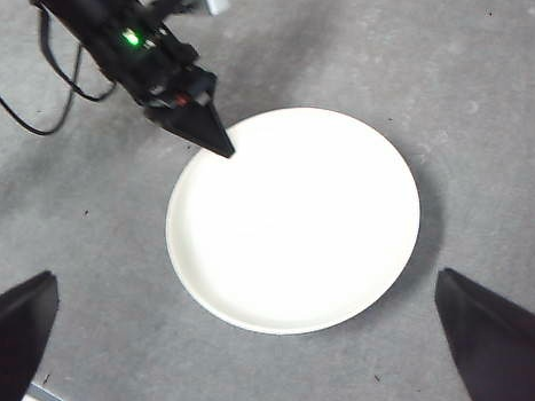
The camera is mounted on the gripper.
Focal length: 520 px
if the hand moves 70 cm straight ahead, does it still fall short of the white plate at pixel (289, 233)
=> no
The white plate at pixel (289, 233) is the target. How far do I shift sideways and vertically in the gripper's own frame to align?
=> Go 3.6 cm right and 14.3 cm down.
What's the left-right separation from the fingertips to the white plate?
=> 3.6 cm right, roughly.
